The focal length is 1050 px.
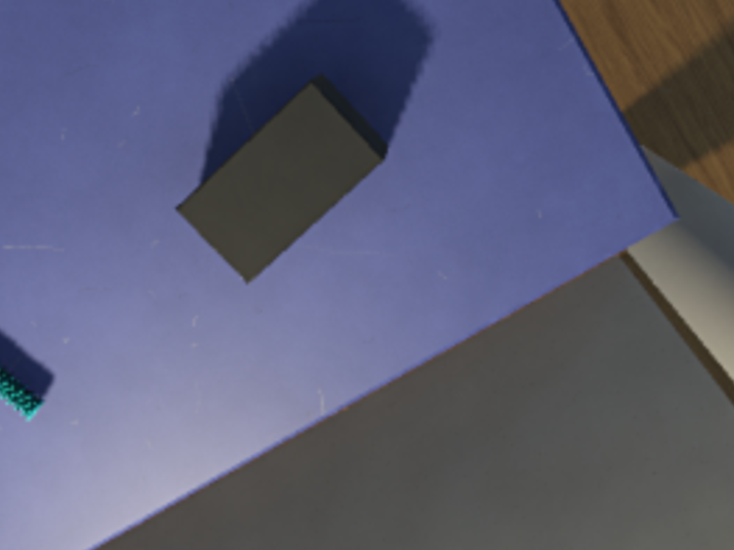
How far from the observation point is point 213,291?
1.242 feet

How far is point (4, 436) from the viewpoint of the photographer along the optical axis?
0.397 meters

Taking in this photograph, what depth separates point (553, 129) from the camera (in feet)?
1.173

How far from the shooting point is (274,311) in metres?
0.379

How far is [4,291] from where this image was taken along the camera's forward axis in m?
0.383

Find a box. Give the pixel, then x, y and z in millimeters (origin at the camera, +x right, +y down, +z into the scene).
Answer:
[283,177], at (-26, -31, 331)

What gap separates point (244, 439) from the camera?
392mm

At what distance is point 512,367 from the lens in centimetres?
116.7

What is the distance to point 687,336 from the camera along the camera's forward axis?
1.331 metres
